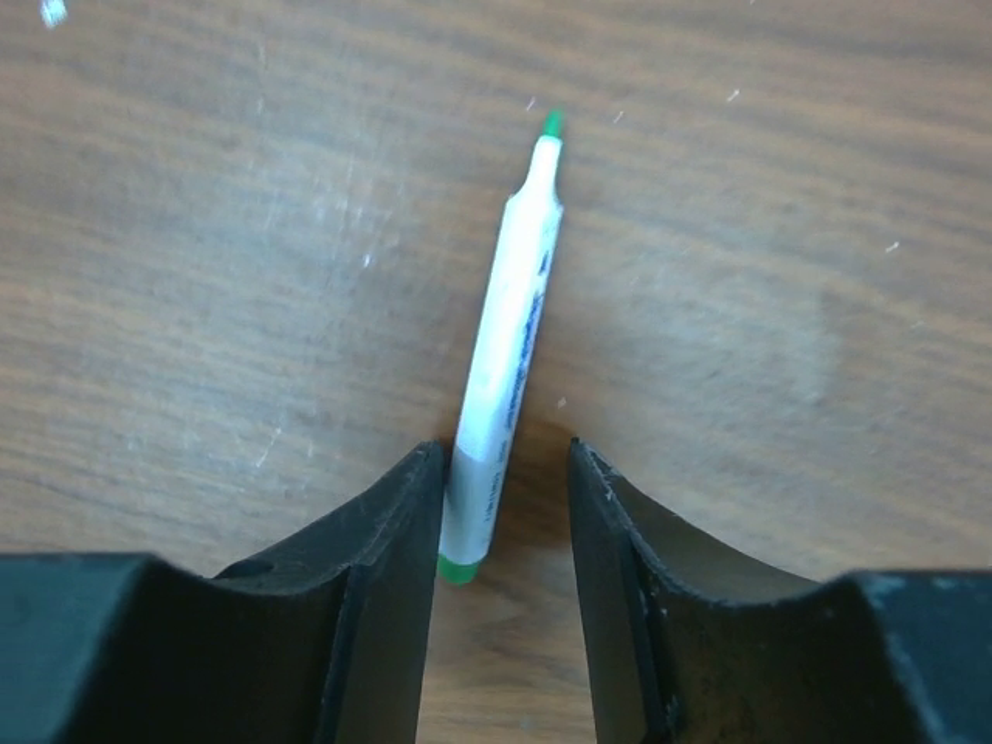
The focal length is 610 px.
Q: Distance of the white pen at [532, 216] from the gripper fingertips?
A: Close to 2.2 in.
